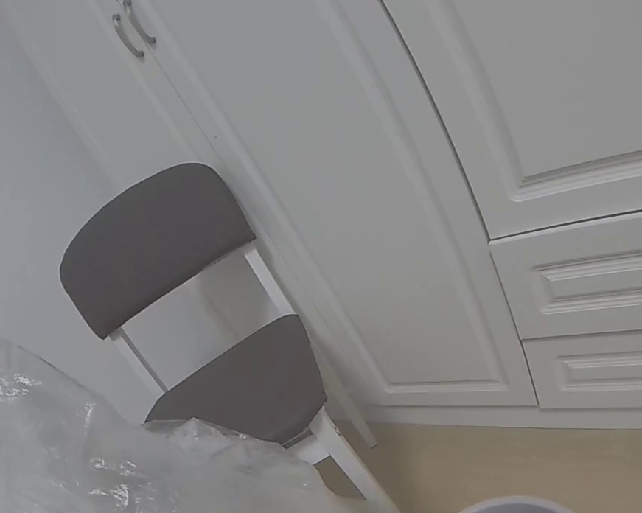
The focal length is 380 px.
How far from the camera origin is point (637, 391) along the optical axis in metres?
0.50

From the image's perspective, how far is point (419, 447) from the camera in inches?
31.81

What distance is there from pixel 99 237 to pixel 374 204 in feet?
1.69

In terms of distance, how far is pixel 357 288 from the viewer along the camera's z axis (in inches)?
29.05

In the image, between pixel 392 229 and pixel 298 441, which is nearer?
pixel 298 441

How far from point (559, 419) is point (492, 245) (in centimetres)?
40.7

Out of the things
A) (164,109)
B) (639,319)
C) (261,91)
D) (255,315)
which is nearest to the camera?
(639,319)

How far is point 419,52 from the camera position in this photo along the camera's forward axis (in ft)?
1.56

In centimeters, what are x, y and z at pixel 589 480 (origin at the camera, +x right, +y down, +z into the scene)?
(48.7, 37.0, 50.5)

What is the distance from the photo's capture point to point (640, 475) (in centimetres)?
45.4

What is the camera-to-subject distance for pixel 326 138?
2.005 ft

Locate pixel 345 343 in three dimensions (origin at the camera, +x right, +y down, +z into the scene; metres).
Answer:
(0.054, 0.189, 0.839)

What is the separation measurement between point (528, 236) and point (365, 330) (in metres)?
0.40

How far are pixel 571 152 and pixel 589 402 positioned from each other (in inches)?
17.74

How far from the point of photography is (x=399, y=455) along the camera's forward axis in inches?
32.11

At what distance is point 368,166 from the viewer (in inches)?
23.54

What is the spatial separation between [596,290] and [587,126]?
8.90 inches

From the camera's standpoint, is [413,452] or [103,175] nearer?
[413,452]

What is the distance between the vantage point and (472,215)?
21.50 inches

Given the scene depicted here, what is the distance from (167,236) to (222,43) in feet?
1.14

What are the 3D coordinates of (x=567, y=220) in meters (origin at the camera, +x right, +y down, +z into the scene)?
(0.327, -0.065, 0.469)

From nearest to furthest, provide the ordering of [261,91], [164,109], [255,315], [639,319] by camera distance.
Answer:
1. [639,319]
2. [261,91]
3. [164,109]
4. [255,315]

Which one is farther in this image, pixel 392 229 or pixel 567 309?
pixel 392 229
